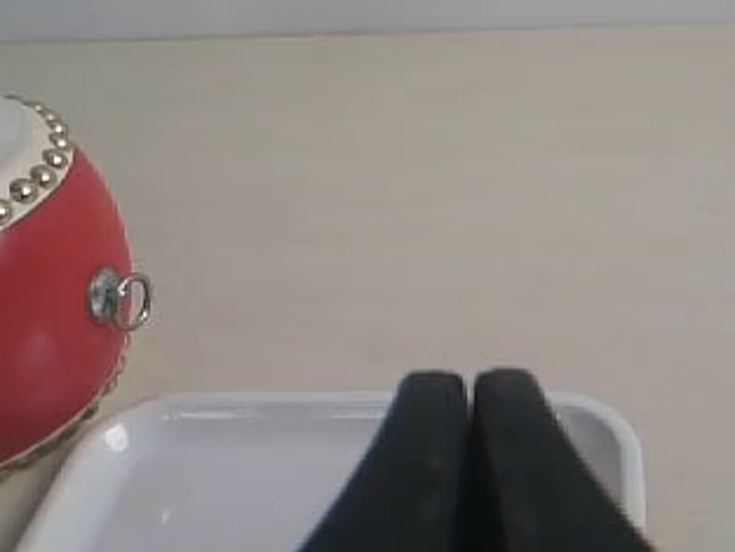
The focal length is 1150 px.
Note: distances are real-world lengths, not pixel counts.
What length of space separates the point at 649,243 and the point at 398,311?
10.7 cm

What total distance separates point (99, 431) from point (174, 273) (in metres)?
0.10

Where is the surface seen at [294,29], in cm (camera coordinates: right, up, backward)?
(-4.4, 14.8, -69.1)

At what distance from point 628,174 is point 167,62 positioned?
31.0 cm

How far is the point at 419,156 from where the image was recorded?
55.8cm

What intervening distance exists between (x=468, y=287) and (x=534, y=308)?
3.1 centimetres

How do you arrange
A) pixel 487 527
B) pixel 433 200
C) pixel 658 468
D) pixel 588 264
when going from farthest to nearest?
pixel 433 200 → pixel 588 264 → pixel 658 468 → pixel 487 527

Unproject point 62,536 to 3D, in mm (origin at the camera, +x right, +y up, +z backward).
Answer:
(-95, -81, -389)

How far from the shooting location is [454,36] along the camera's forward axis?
66.8 centimetres

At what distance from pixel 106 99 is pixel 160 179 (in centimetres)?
11.1

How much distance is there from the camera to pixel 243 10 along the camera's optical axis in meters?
0.69

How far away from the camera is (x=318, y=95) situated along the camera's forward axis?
0.63 metres

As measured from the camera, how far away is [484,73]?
0.62 m

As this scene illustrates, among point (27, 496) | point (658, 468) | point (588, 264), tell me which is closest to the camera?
point (658, 468)

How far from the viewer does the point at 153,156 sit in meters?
0.60

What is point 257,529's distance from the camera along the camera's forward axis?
1.243 feet

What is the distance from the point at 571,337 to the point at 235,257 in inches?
6.22

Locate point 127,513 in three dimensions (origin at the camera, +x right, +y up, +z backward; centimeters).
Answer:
(-7.6, -7.5, -39.5)

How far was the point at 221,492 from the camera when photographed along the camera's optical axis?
0.40m

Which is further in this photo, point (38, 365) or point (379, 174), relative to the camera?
point (379, 174)

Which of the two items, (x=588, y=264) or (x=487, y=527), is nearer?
(x=487, y=527)

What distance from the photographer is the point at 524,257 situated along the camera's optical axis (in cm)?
47.6

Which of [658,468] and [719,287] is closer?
[658,468]
